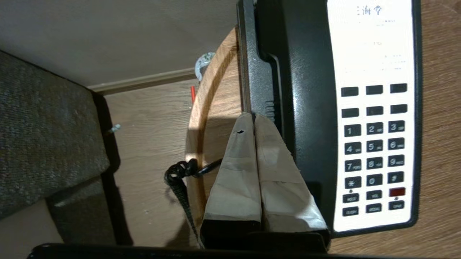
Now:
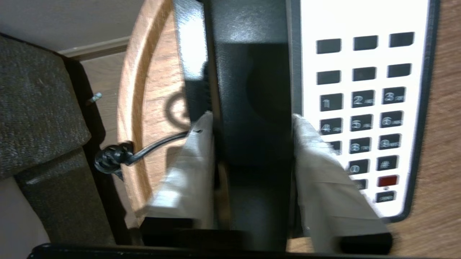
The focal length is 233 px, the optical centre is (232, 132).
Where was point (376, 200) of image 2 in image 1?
[389, 208]
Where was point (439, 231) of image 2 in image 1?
[442, 242]
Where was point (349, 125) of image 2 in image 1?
[366, 147]
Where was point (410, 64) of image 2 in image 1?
[406, 105]
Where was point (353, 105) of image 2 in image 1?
[368, 133]
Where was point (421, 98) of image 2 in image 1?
[416, 129]
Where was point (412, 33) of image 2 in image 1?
[405, 84]
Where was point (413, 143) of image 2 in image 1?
[413, 162]
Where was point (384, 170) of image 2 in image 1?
[394, 183]
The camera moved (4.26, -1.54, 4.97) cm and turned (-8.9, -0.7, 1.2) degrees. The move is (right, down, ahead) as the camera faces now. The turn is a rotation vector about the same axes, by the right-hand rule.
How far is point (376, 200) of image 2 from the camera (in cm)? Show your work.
Same point in image 1: (389, 208)
Lens distortion: small
Corrected for the turn = (389, 208) rotated by (8.9, 0.7, -1.2) degrees = (389, 167)
Shift in y = 167 - 200 = -33 px
Pixels from centre = 167 - 132 = 35 px
Depth = (focal length * move down - pixels from centre * move ahead) / shift = (233 * (-1.54) - 35 * 4.97) / (-33) = (-358.82 - 173.95) / (-33) = -532.77 / (-33) = 16.1 cm
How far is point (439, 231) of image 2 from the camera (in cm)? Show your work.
Same point in image 1: (442, 242)
Lens distortion: small
Corrected for the turn = (442, 242) rotated by (8.9, 0.7, -1.2) degrees = (437, 197)
Shift in y = 197 - 231 = -34 px
Pixels from centre = 197 - 132 = 65 px
Depth = (focal length * move down - pixels from centre * move ahead) / shift = (233 * (-1.54) - 65 * 4.97) / (-34) = (-358.82 - 323.05) / (-34) = -681.87 / (-34) = 20.1 cm
